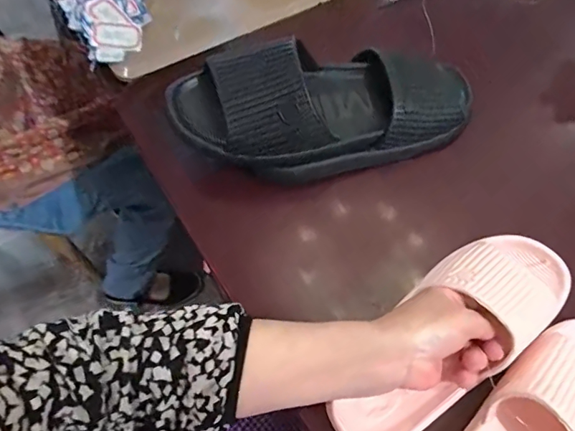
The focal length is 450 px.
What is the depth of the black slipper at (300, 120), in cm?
47.1
